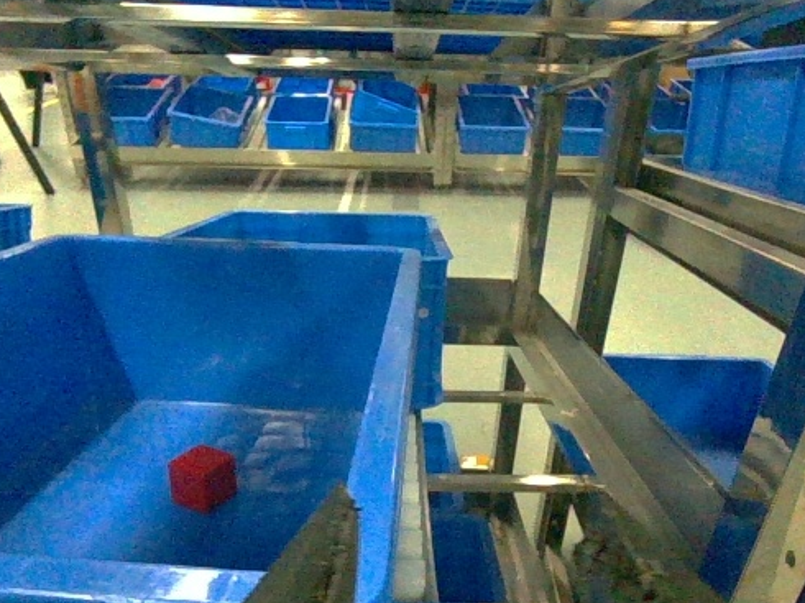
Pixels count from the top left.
the small plain red cube width, estimated:
4.9 cm
